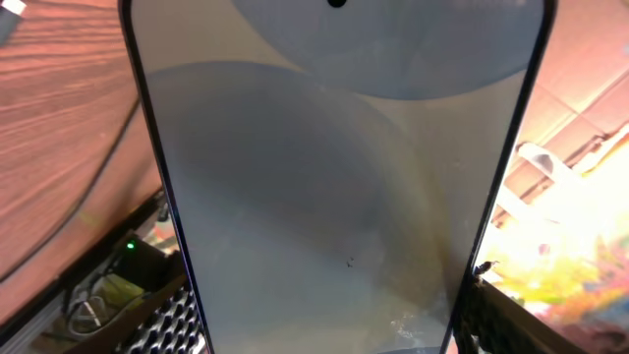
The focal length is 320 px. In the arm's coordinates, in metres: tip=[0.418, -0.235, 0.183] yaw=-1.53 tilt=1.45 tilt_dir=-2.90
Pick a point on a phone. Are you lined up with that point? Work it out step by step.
Phone: at (334, 177)
Going straight down, the gripper lands at: (312, 290)
Gap right in the picture ≈ 0.036 m
Gap up in the picture ≈ 0.017 m
Picture right, in the arm's axes = (cos(yaw), sin(yaw)) = (cos(-1.53), sin(-1.53)) = (0.041, -0.999)
Picture up, in the arm's axes = (-sin(yaw), cos(yaw)) = (0.999, 0.041)
Move = gap right * picture right + gap up * picture up = 0.036 * (0.041, -0.999) + 0.017 * (0.999, 0.041) = (0.018, -0.035) m
Goal = tip + move = (0.418, -0.235) + (0.018, -0.035) = (0.436, -0.270) m
Length of the move = sqrt(0.018^2 + (-0.035)^2) = 0.039 m
Lined up (within 0.02 m)? 0.039 >= 0.02, so no
